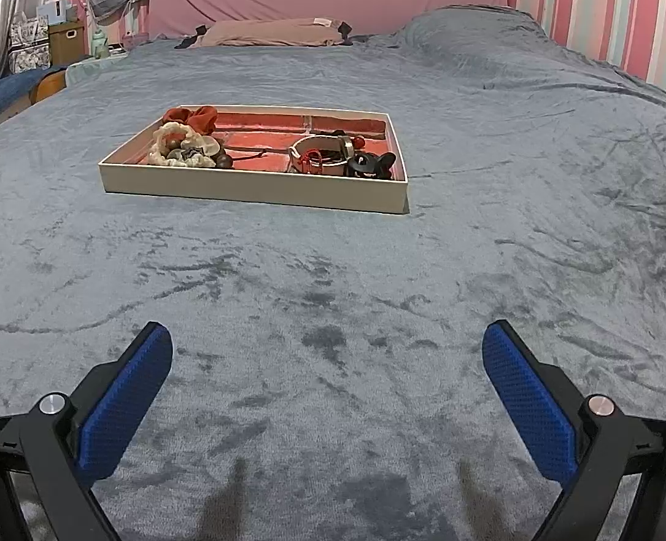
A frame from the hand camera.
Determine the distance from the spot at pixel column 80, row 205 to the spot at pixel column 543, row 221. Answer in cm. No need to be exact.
49 centimeters
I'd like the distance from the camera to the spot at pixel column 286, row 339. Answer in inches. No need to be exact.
9 inches
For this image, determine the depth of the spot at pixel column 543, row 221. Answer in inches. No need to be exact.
14 inches
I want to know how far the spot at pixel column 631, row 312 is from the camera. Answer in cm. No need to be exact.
26 centimeters
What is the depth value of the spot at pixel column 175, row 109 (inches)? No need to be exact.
18 inches
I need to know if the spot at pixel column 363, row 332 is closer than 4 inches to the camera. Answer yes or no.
no
